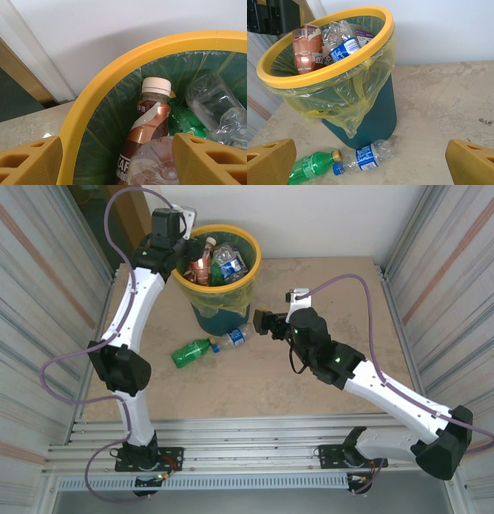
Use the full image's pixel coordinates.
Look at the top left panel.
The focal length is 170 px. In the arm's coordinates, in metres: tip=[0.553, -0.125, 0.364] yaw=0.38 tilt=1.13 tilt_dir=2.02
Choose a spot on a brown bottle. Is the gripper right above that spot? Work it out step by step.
Brown bottle: at (151, 116)
Going straight down, the gripper lands at: (128, 169)
Offset right in the picture ≈ 0.026 m
Offset up in the picture ≈ 0.049 m
Picture right, in the arm's axes = (cos(yaw), sin(yaw)) = (cos(0.38), sin(0.38)) = (0.929, 0.371)
Picture up, in the arm's axes = (-sin(yaw), cos(yaw)) = (-0.371, 0.929)
Move = offset right · picture right + offset up · picture up = 0.026 · (0.929, 0.371) + 0.049 · (-0.371, 0.929) = (0.006, 0.055) m
New position = tip + move = (0.553, -0.125) + (0.006, 0.055) = (0.559, -0.070) m
Length of the move = √(0.006² + 0.055²) = 0.055 m
Lined up (within 0.02 m)? 0.055 ≥ 0.02, so no
